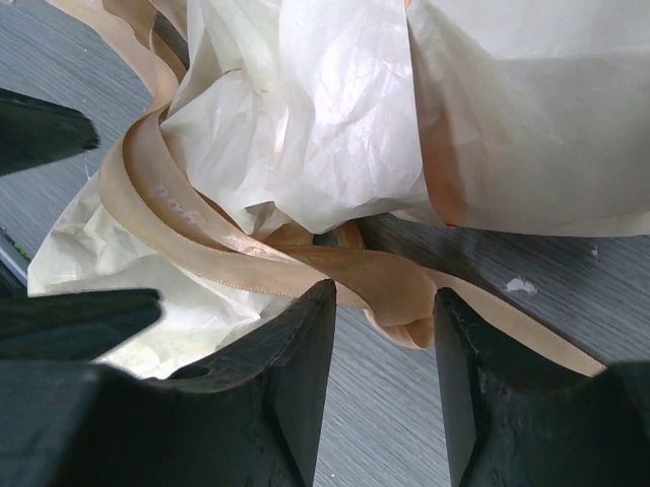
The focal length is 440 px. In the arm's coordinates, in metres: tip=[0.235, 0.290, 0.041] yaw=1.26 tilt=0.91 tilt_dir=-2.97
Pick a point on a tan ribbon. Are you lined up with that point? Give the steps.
Tan ribbon: at (153, 203)
Spot straight below the gripper: (382, 294)
Offset right in the picture ≈ -0.057 m
Offset up in the picture ≈ 0.031 m
Picture right, in the arm's axes = (cos(yaw), sin(yaw)) = (cos(1.26), sin(1.26)) = (0.306, 0.952)
Picture up, in the arm's axes = (-sin(yaw), cos(yaw)) = (-0.952, 0.306)
Move = offset right × picture right + offset up × picture up = -0.057 × (0.306, 0.952) + 0.031 × (-0.952, 0.306) = (-0.047, -0.045) m
Goal = tip + move = (0.235, 0.290) + (-0.047, -0.045) = (0.188, 0.245) m
Distance to move = √((-0.047)² + (-0.045)²) = 0.065 m
Lined up (within 0.02 m)? 0.065 ≥ 0.02, so no
